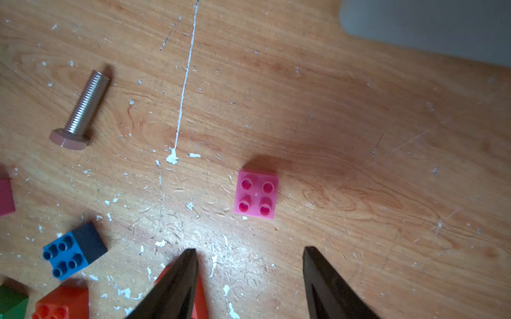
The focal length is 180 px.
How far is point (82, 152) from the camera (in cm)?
16.8
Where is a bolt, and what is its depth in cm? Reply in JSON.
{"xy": [70, 137], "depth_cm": 14.8}
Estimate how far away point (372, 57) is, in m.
0.15
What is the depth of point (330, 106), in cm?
15.0
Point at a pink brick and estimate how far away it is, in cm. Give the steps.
Location: (258, 185)
Edges: (253, 215), (259, 172)
Size in pixels = √((259 - 253)² + (215 - 172)²) = 43 px
Actual size ≈ 3.2 cm
Depth = focal length × actual size / size in pixels = 180 × 3.2 / 43 = 13.4 cm
